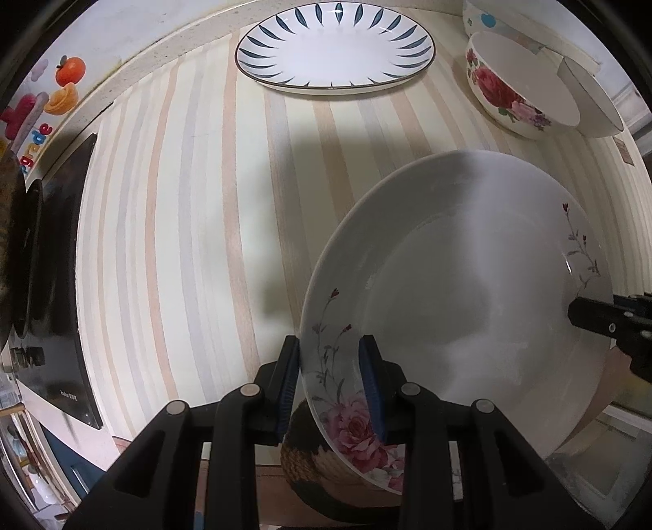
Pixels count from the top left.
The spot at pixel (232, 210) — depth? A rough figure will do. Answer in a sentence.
The spot at pixel (232, 210) appears at a camera distance of 7 inches.
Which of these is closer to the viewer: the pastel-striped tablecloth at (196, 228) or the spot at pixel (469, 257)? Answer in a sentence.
Between the pastel-striped tablecloth at (196, 228) and the spot at pixel (469, 257), the one that comes first in depth is the spot at pixel (469, 257).
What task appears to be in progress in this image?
The task appears to be handling or arranging dishes on a table, possibly by picking up or moving the large floral plate.
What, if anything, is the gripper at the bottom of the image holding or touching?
The gripper at the bottom appears to have its open jaws at the rim of a large white floral plate, though it is unclear whether they are touching it.
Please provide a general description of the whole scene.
The wide-angle view shows a table with a pastel-striped covering, on which there are a large white floral plate, an oval dish with dark leaf-like marks around its rim, and several bowls. Black gripper jaws extend from the bottom of the image, and another dark gripper reaches in from the right. A black appliance stands on the left, near a pale surface decorated with colourful stickers or magnets.
